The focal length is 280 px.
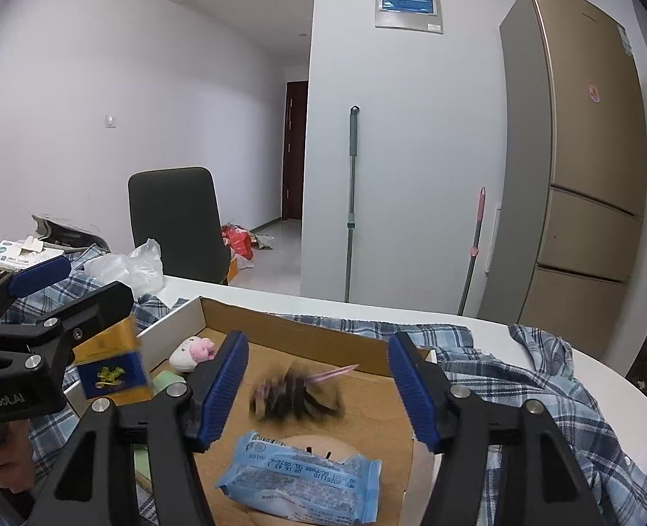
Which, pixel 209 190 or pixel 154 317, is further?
pixel 209 190

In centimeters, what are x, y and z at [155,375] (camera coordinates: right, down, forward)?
(-15.3, 10.3, 20.5)

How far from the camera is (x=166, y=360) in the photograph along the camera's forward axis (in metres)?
0.225

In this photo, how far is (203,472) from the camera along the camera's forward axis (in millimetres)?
131

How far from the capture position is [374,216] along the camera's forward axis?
49.62 inches

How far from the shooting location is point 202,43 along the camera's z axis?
1.761 m

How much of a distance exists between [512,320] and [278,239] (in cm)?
280.5

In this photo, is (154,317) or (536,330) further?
(536,330)

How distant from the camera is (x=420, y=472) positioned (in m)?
0.125

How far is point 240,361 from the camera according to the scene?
106mm

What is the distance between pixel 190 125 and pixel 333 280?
1.848m

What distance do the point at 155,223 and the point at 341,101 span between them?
96.6cm

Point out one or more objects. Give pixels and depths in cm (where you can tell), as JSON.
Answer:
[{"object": "dark chair", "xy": [172, 214], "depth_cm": 90.3}, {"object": "blue wrapped packet", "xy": [303, 481], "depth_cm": 10.6}, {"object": "tissue box", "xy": [18, 251]}, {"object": "pack", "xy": [111, 363], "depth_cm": 13.1}, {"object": "small pink-and-white plush", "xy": [193, 352], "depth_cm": 20.8}, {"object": "pink stick", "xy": [333, 373], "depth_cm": 23.4}]

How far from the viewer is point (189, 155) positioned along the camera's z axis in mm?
2087

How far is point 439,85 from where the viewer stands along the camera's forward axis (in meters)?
0.983

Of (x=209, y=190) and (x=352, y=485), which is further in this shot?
(x=209, y=190)

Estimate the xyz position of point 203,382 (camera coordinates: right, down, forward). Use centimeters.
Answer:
(-4.0, 4.0, 8.0)

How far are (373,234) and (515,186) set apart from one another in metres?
0.696
